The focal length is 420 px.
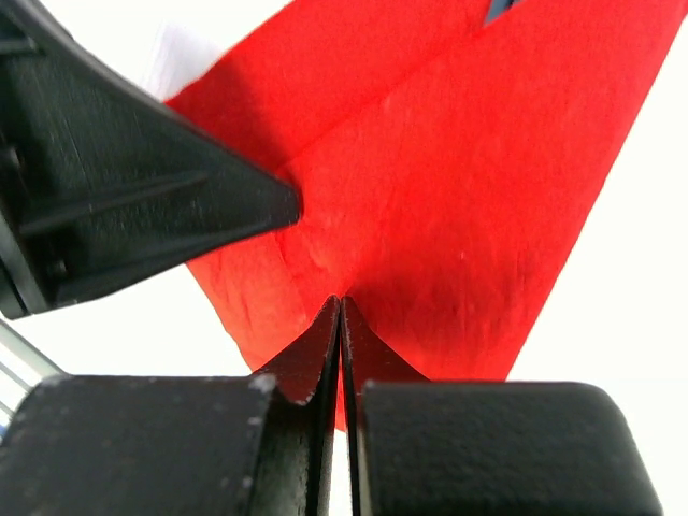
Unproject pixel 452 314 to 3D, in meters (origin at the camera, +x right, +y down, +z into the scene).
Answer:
(0.035, 0.019, 0.139)

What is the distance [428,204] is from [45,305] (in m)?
0.111

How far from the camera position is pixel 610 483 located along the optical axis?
0.029 metres

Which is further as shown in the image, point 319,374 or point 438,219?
point 438,219

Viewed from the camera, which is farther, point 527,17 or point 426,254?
point 426,254

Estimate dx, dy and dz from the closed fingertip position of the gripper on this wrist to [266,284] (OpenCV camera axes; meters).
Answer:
(-0.029, -0.007, 0.017)

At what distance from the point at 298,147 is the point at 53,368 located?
0.634 ft

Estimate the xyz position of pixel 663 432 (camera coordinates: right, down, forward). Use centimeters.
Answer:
(10.2, 5.6, 13.4)

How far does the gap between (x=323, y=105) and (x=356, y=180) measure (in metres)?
0.027

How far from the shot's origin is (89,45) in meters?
0.165

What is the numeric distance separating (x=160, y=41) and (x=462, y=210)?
126mm

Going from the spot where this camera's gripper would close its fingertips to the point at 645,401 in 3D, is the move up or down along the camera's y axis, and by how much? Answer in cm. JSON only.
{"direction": "down", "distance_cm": 2.8}

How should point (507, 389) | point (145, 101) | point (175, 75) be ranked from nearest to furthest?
1. point (507, 389)
2. point (145, 101)
3. point (175, 75)

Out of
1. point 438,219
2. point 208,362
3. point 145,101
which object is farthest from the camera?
point 208,362

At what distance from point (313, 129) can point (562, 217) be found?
0.084m

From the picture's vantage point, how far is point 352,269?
14.9cm

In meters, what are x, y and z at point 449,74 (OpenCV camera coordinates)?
(0.031, -0.054, 0.123)

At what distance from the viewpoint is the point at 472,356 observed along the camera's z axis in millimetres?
141

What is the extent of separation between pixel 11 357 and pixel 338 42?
0.819ft

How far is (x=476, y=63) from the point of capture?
11.9 cm

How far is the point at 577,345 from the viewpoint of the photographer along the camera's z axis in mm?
135

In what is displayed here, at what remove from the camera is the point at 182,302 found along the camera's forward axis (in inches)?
7.33

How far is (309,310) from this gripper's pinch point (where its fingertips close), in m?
0.017

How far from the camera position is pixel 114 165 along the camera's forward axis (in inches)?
4.44

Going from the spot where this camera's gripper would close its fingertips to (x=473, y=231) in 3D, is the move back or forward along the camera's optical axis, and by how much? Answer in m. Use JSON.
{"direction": "back", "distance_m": 0.019}

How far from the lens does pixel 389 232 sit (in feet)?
0.461

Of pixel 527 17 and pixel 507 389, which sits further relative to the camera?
pixel 527 17
